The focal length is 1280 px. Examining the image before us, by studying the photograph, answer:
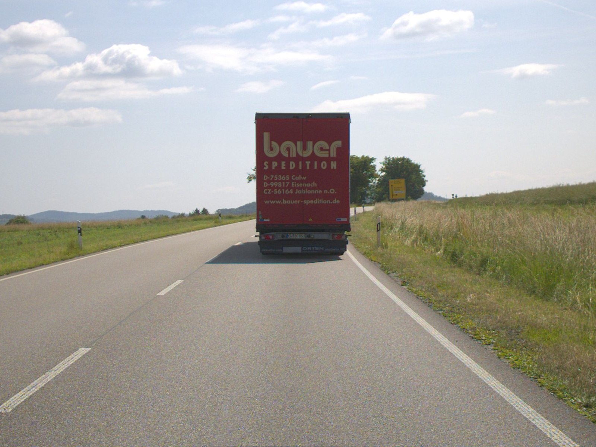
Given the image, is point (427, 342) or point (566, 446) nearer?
point (566, 446)

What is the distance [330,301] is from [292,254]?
13.7 m

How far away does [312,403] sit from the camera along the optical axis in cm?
978

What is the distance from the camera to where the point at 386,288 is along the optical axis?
76.8ft

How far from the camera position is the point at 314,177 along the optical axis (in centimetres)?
3381

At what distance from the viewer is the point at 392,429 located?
8.76 m

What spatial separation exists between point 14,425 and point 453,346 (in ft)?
20.7

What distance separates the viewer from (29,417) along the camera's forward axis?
909cm

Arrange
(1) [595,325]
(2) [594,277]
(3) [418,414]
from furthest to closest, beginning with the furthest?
(2) [594,277], (1) [595,325], (3) [418,414]

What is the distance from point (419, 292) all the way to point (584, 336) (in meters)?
8.13

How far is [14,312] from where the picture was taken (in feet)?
60.7

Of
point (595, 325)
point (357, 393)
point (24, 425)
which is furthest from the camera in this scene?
point (595, 325)

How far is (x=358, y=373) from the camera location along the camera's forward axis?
38.3 feet

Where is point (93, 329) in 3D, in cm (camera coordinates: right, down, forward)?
(-249, 129, 1556)

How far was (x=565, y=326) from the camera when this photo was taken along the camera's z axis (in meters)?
15.5

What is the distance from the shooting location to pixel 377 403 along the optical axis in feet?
32.5

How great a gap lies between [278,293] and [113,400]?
11.9 m

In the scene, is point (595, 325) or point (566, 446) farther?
point (595, 325)

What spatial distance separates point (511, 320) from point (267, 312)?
3.59m

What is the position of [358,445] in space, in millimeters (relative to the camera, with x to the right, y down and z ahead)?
(384, 1409, 8171)

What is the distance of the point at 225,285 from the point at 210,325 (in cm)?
780

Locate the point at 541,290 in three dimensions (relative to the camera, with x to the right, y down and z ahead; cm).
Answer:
(406, 111, 2134)

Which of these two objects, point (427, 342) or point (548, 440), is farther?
point (427, 342)
